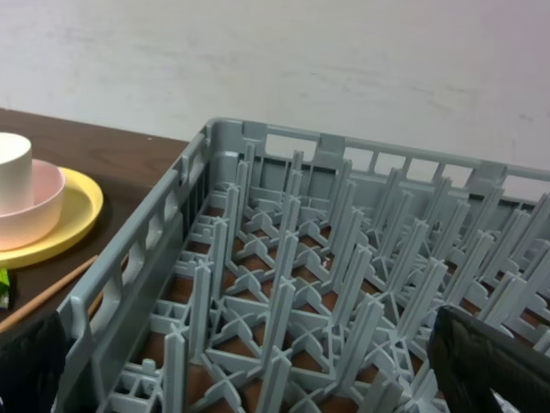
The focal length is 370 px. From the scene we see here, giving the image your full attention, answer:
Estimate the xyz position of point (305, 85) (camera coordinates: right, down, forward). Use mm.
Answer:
(43, -178, 552)

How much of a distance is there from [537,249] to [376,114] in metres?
0.262

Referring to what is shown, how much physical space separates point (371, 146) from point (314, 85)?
163 millimetres

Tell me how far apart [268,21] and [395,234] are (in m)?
0.337

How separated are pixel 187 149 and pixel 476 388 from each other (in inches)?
12.46

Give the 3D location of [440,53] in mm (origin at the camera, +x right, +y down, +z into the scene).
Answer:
(219, -204, 514)

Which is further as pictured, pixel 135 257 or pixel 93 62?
pixel 93 62

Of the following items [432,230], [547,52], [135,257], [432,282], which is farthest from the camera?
[547,52]

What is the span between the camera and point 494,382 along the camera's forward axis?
74 millimetres

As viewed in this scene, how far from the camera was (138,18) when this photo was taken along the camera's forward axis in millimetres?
531

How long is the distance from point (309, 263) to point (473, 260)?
0.466 feet

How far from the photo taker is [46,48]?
565 mm

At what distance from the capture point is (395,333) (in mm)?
312

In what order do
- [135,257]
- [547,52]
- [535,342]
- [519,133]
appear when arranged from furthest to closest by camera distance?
[519,133] > [547,52] > [535,342] > [135,257]

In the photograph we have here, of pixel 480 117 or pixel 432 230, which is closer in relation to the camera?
pixel 432 230

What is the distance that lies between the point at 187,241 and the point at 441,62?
0.415 meters

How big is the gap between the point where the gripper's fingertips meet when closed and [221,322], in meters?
0.212

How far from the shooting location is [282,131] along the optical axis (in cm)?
44.9

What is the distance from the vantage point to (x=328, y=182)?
0.460 metres

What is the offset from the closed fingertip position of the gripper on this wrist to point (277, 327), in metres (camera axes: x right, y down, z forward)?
(0.011, 0.045, 0.151)

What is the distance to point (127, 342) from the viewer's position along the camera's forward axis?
0.244 m

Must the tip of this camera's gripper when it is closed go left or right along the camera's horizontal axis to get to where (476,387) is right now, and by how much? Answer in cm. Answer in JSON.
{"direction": "right", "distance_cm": 5.0}

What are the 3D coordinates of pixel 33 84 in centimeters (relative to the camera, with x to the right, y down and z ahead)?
(-41.3, -20.9, 59.6)

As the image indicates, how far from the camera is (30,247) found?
1.077ft

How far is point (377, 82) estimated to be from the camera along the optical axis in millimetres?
539

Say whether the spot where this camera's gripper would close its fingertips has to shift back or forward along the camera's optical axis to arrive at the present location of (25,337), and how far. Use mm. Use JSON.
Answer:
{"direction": "back", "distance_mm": 19}

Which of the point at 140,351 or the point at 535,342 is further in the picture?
the point at 535,342
